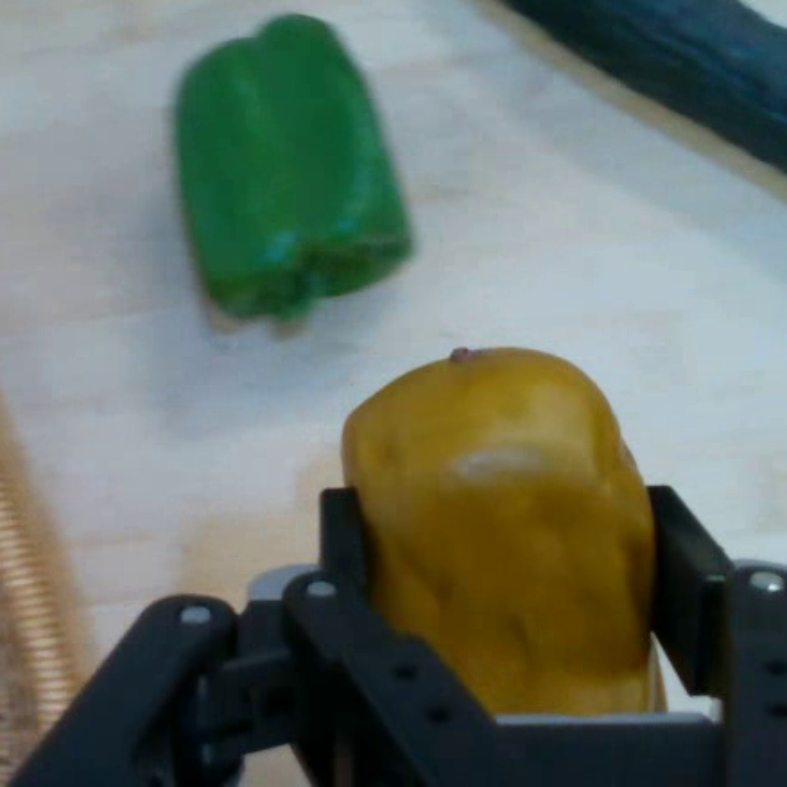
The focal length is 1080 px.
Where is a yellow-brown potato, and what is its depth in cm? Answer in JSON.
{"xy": [502, 518], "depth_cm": 15.5}
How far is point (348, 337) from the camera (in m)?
0.346
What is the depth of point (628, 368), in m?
0.330
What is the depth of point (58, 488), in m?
0.358
